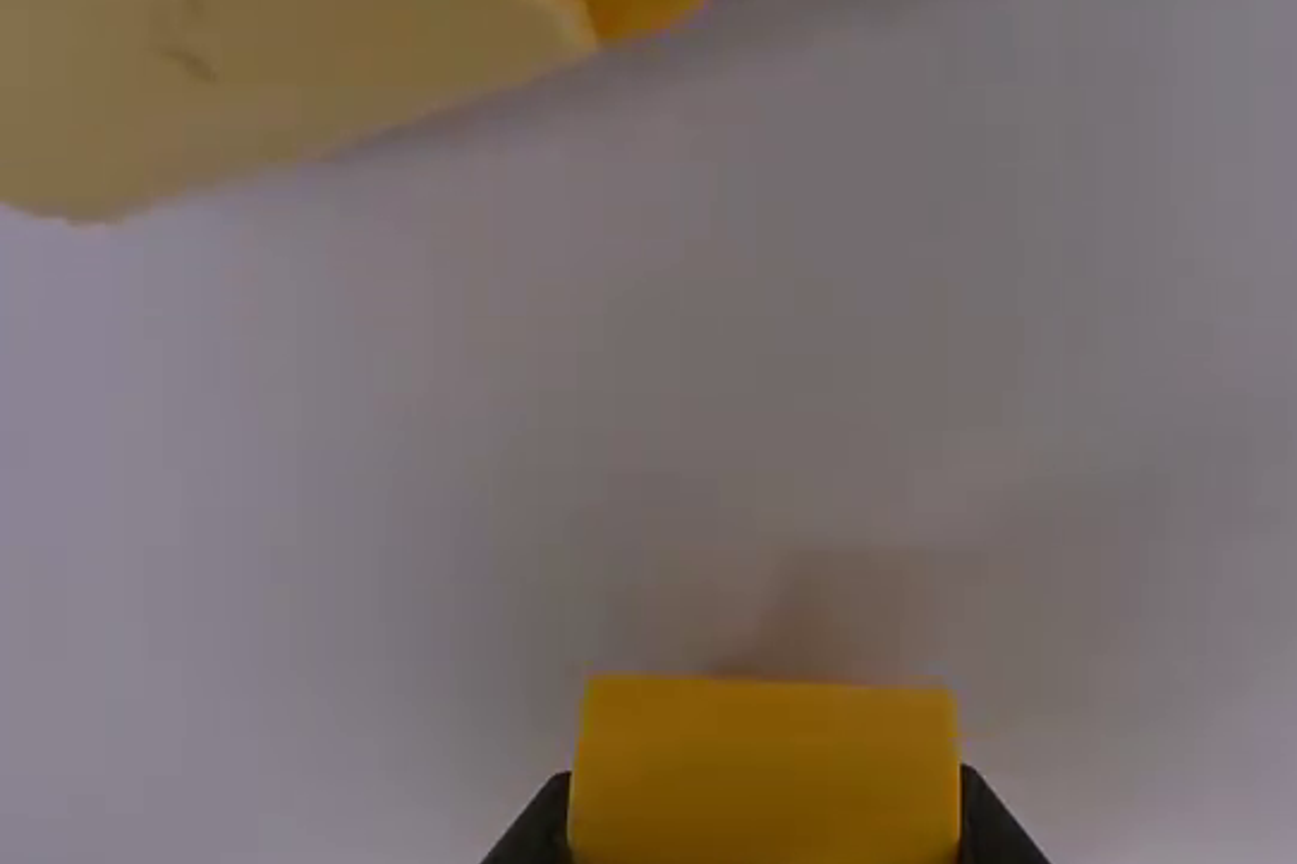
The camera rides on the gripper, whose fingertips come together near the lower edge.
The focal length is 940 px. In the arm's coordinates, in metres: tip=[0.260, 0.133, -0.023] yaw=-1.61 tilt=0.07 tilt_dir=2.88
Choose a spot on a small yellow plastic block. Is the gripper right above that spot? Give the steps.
Small yellow plastic block: at (766, 817)
Going straight down, the gripper lands at: (766, 824)
Error right in the image ≈ 0.000 m
Error up in the image ≈ 0.016 m
Image right, in the arm's axes = (cos(yaw), sin(yaw)) = (cos(-1.61), sin(-1.61)) = (-0.039, -0.999)
Image up, in the arm's axes = (-sin(yaw), cos(yaw)) = (0.999, -0.039)
Move = error right × image right + error up × image up = 0.000 × (-0.039, -0.999) + 0.016 × (0.999, -0.039) = (0.016, -0.001) m
New position = tip + move = (0.260, 0.133) + (0.016, -0.001) = (0.276, 0.132) m
Distance to move = √(0.016² + (-0.001)²) = 0.016 m
Lined up (within 0.02 m)? 0.016 < 0.02, so yes
